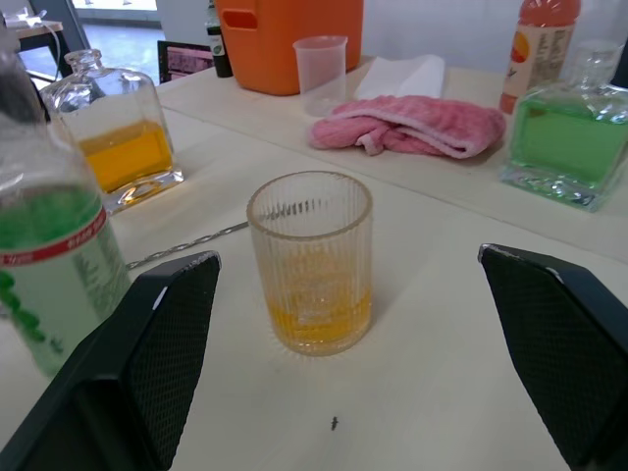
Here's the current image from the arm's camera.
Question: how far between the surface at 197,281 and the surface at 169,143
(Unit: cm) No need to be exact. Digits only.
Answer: 35

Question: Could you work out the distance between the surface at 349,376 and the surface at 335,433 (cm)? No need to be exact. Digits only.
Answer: 3

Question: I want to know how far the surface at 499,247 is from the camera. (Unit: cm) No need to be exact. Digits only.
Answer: 10

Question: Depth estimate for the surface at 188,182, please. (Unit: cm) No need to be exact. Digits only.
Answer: 43

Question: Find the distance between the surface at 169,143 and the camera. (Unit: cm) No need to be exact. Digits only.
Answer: 40

